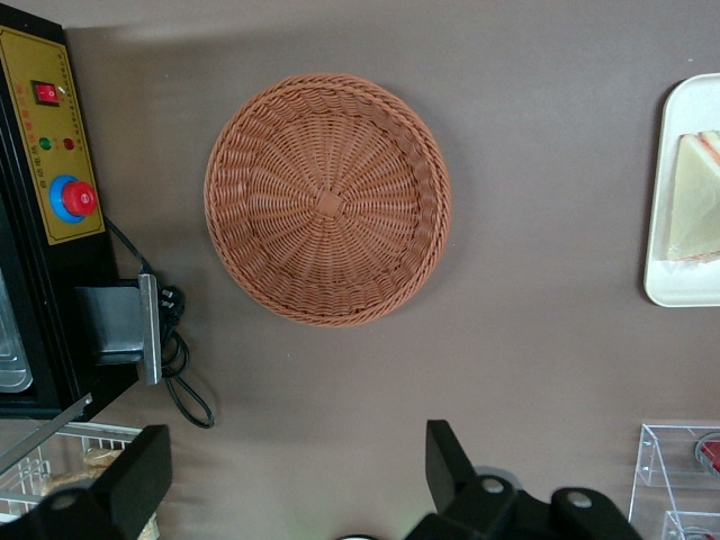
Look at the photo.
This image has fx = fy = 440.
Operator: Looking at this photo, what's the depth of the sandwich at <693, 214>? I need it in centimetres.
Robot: 51.0 cm
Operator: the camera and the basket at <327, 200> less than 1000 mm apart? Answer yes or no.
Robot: yes
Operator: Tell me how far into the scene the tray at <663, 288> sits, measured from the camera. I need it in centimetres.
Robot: 53.8 cm
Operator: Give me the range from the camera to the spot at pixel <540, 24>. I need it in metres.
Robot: 0.478 m
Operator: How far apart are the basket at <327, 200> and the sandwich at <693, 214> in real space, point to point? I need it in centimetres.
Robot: 43.5 cm
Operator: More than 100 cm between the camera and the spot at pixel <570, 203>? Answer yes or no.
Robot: no
